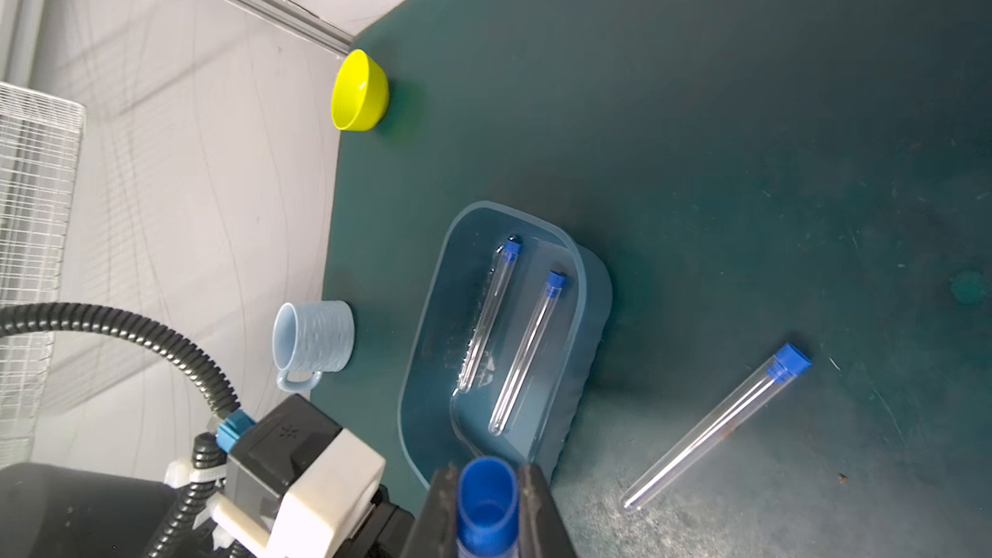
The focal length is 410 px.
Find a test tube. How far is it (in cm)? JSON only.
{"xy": [789, 362], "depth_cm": 24.3}
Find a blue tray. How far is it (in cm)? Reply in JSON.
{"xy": [446, 435], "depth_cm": 41.7}
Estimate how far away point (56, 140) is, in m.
0.494
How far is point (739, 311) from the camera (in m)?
0.271
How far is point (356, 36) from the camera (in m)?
0.752
